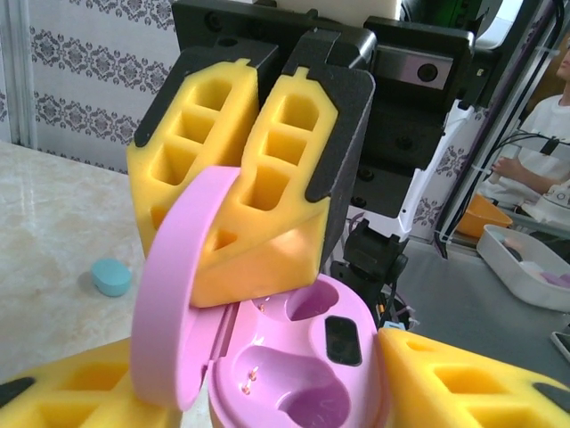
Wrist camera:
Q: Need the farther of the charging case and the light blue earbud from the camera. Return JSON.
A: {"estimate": "light blue earbud"}
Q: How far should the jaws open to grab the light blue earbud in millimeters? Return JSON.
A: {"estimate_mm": 47}
